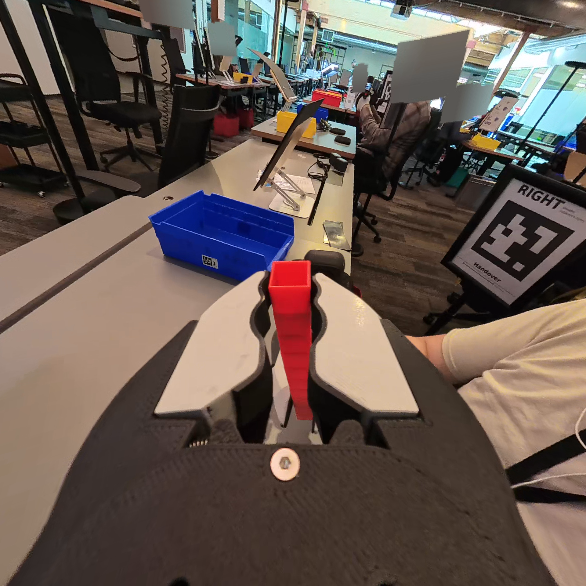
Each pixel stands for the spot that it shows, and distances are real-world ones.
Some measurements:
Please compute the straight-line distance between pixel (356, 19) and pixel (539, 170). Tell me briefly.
About 15.0 feet.
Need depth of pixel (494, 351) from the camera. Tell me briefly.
Somewhere near 1.3 feet.
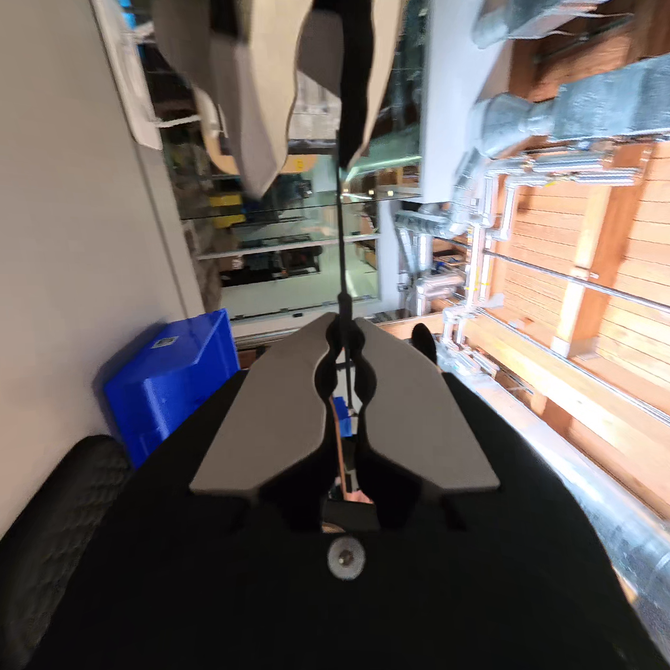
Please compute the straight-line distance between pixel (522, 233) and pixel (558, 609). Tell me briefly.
About 12.8 feet.
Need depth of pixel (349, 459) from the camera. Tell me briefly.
Somewhere near 9.3 feet.
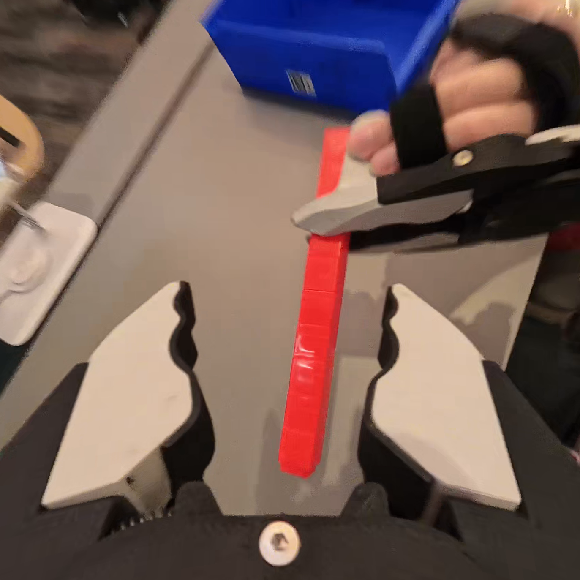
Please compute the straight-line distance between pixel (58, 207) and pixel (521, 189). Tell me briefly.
About 2.2 feet.
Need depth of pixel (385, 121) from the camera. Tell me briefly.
Somewhere near 0.6 feet.
